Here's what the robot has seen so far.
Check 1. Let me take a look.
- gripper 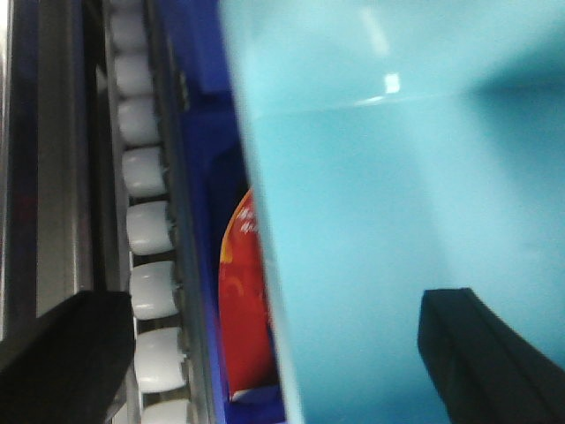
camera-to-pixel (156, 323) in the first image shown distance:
24.7 centimetres
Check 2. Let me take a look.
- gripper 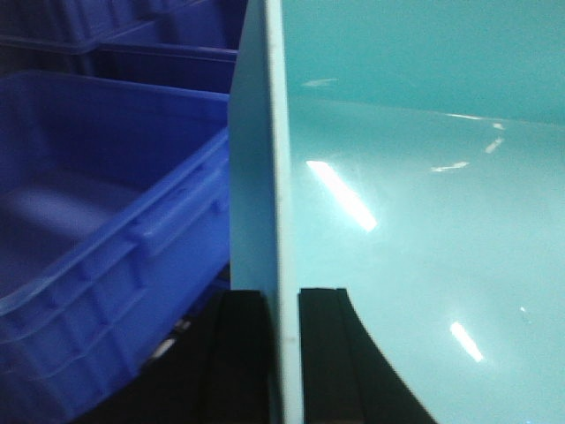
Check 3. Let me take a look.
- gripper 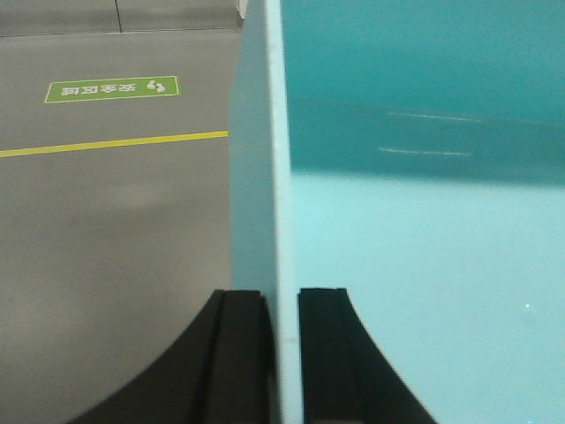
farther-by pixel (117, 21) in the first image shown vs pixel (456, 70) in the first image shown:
4.8 centimetres
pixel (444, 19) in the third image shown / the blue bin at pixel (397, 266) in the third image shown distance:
13.8 centimetres
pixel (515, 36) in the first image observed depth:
24.0 centimetres
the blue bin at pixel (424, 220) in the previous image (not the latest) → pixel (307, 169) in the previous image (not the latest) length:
6.2 centimetres
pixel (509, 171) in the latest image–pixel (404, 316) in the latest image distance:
10.7 centimetres
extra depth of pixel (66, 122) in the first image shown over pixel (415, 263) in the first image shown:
9.7 centimetres
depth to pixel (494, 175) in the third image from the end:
26.7 centimetres
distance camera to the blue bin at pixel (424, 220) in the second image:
21.3 centimetres
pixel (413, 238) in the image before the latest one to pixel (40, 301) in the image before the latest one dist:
23.8 centimetres
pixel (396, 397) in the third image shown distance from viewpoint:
7.6 centimetres
